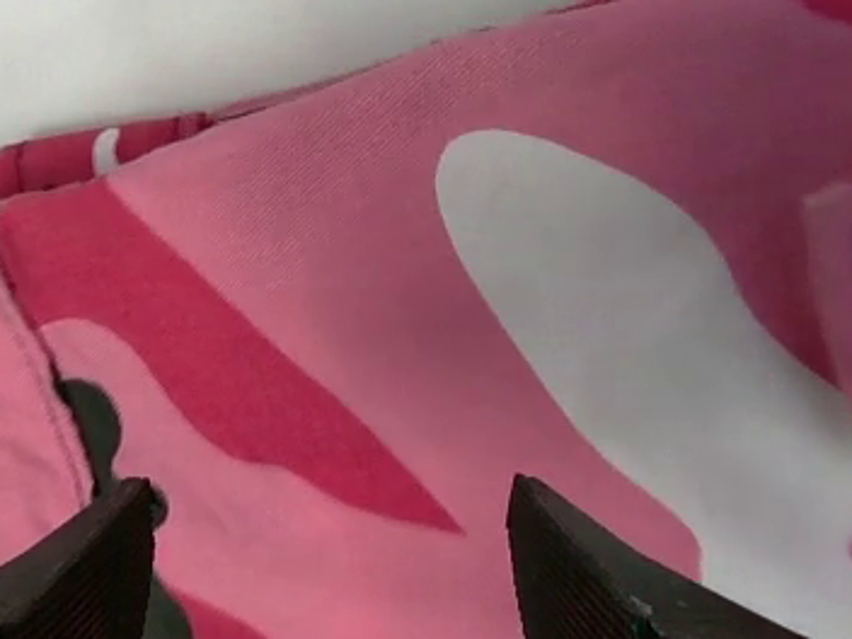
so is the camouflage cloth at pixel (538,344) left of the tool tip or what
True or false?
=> False
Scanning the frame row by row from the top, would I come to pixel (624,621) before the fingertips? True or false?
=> False
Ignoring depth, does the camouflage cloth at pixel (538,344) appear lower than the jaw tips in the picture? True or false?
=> False
